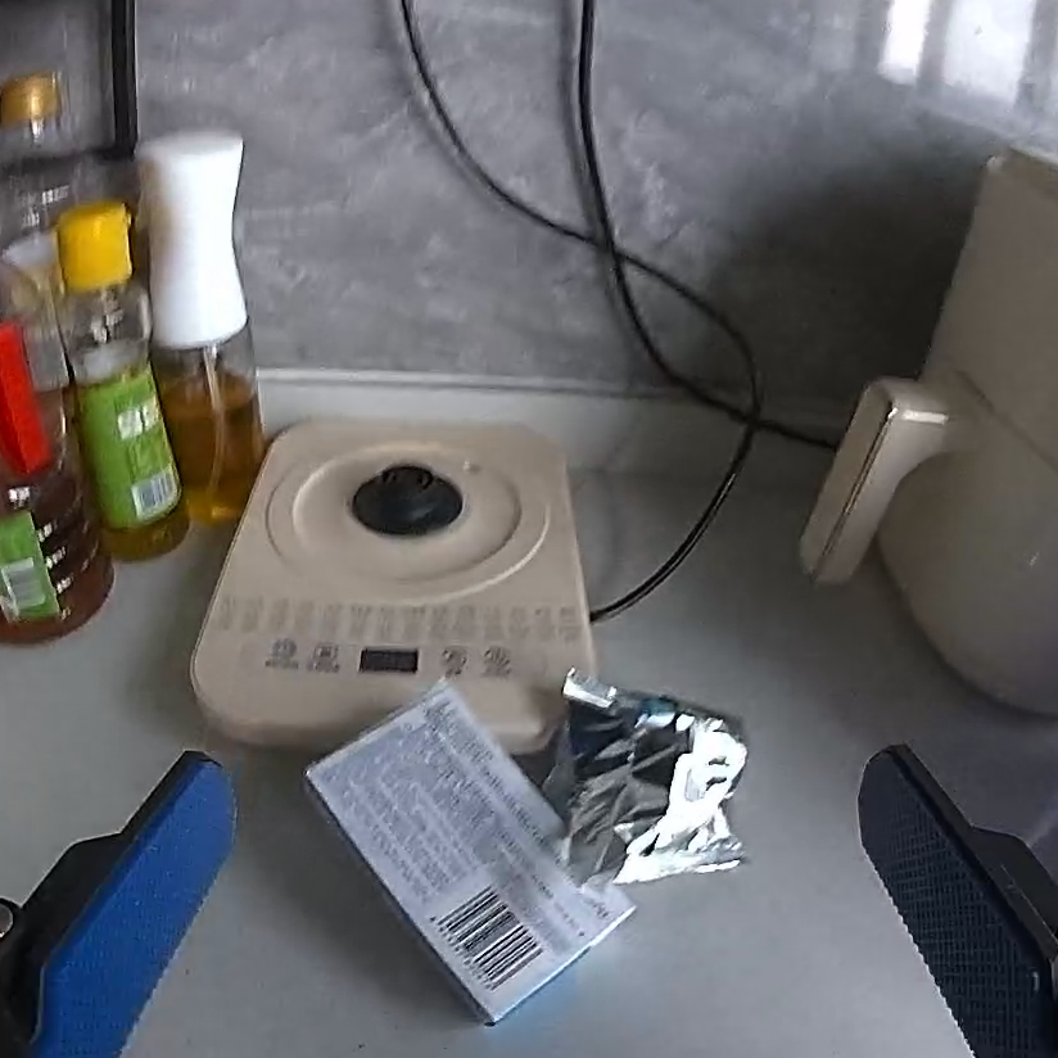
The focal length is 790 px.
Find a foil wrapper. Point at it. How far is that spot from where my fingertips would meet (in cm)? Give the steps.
Where the fingertips would meet: at (539, 744), depth: about 13.1 cm
Foil wrapper: at (646, 771), depth: about 27.4 cm
Forward = object depth - fingertip depth = 27.4 - 13.1 = 14.3 cm
Right of the fingertips: about 3.8 cm
Down from the fingertips: about 4.9 cm
Distance = sqrt(forward^2 + right^2 + down^2) = sqrt(14.3^2 + 3.8^2 + 4.9^2) = 15.6 cm
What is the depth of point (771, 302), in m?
0.447
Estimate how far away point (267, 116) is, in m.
0.360
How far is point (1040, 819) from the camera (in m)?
0.302
